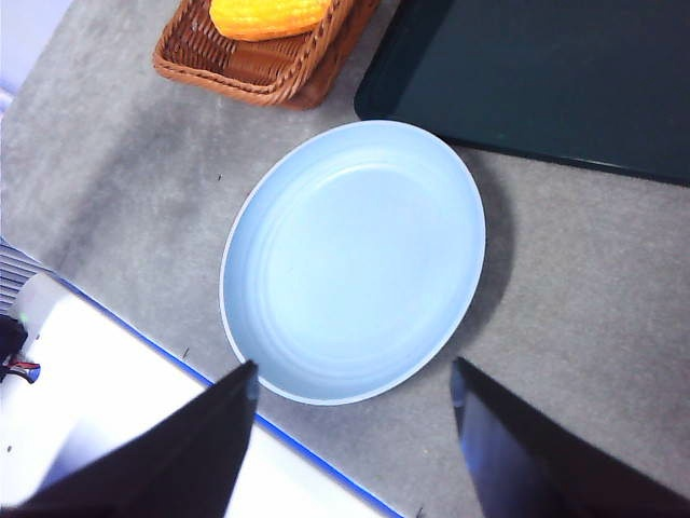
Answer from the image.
Question: So is the basket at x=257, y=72 left of the fingers, or right of them?
Answer: left

Question: Tell me how far the end effector's fingertips are from the corn. Answer in millimeters.
Answer: 372

Question: How far is the plate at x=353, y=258 from the end of the gripper fingers (millimeters)?
Answer: 222

Question: How far away along the pointing direction is the basket from the gripper fingertips (millimeters)?
Answer: 376

